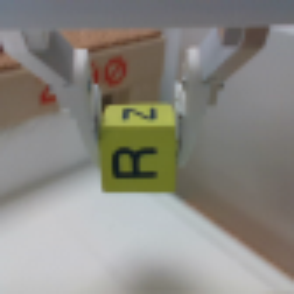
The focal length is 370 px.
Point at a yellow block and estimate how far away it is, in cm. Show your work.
Location: (138, 148)
Opposite edges: (99, 147), (176, 147)
Span in pixels = 176 - 99 = 77 px
Real span: about 4.0 cm
Depth = focal length * real span / span in pixels = 370 * 4.0 / 77 = 19.2 cm
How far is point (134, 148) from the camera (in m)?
0.192
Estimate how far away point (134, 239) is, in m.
0.259
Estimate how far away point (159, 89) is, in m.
0.332
